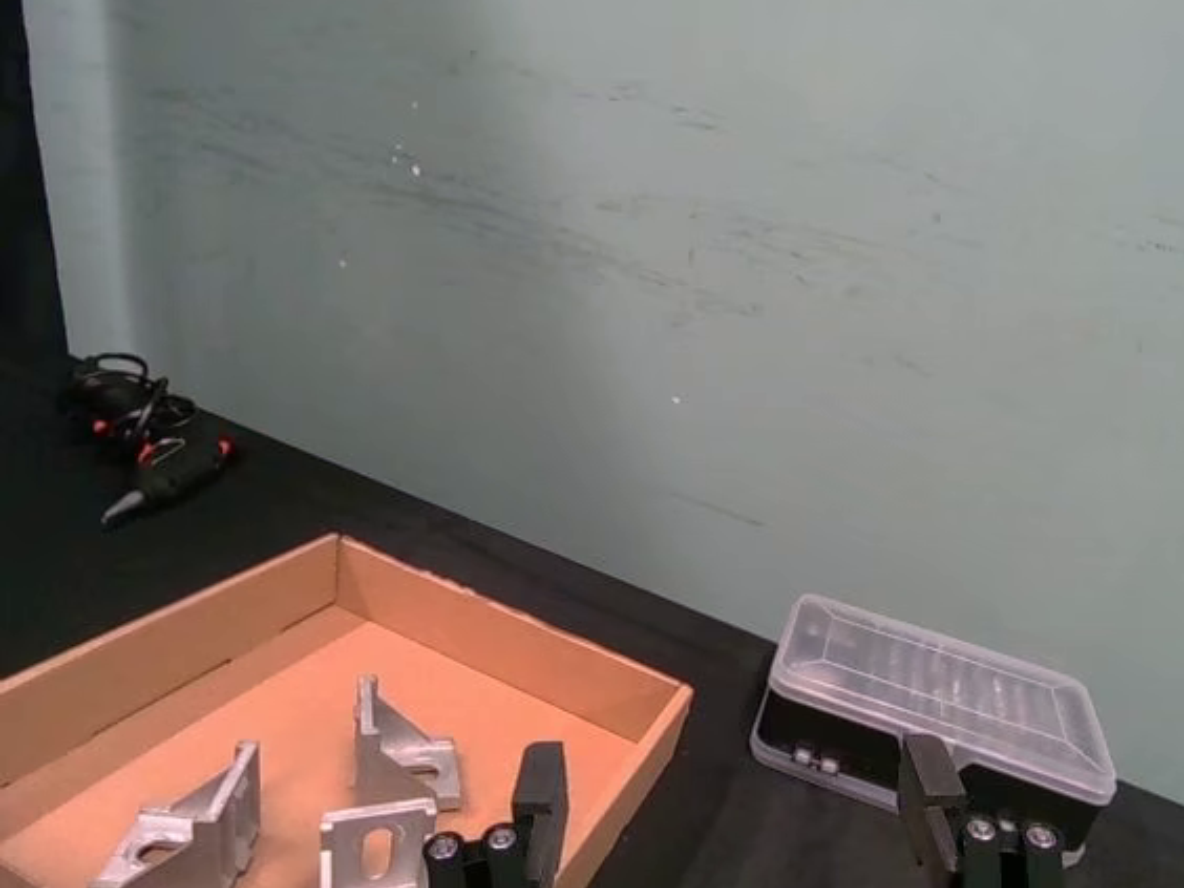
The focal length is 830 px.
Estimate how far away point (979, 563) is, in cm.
69.7
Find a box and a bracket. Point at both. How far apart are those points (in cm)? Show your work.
Box: pixel (861, 681), depth ≈ 37.8 cm
Bracket: pixel (206, 832), depth ≈ 24.7 cm
Difference across the image ≈ 22.8 cm
Depth difference = 37.8 − 24.7 = 13.1 cm
Straight-line distance = √(difference across the image² + depth difference²) = √(22.8² + 13.1²) = 26.3 cm
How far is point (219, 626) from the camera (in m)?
0.359
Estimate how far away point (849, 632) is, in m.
0.417
